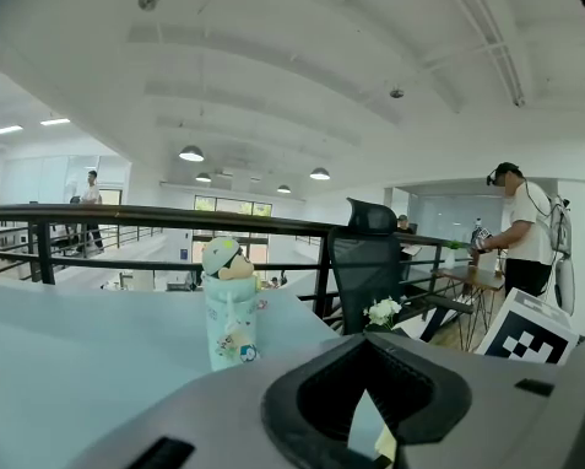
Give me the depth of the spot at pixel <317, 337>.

About 1.3 feet

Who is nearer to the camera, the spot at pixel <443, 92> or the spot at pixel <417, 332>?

The spot at pixel <417, 332>

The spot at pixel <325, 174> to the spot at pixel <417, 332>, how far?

About 13.9 feet

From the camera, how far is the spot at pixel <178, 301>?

About 1.6 feet

